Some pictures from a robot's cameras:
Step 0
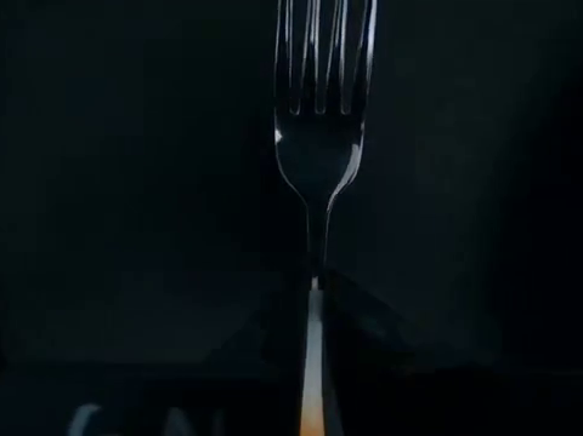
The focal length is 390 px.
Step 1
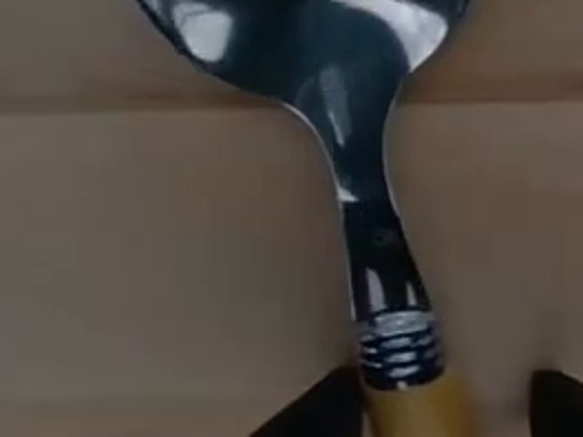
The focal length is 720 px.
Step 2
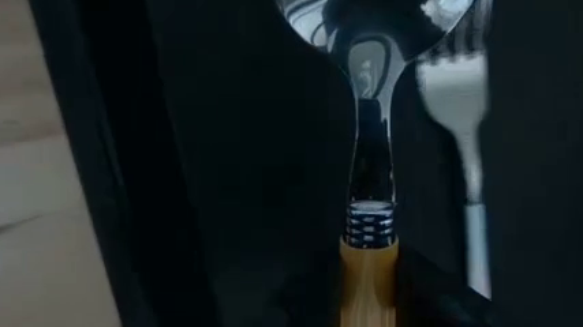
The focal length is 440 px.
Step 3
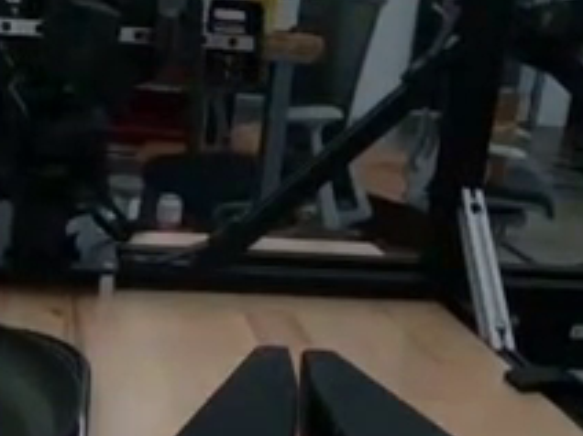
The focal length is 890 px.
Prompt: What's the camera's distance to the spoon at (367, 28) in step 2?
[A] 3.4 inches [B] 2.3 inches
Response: A

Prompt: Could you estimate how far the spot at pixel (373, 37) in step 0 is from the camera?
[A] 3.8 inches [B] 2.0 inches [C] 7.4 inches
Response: A

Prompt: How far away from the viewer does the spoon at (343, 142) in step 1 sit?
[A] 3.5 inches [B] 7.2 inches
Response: A

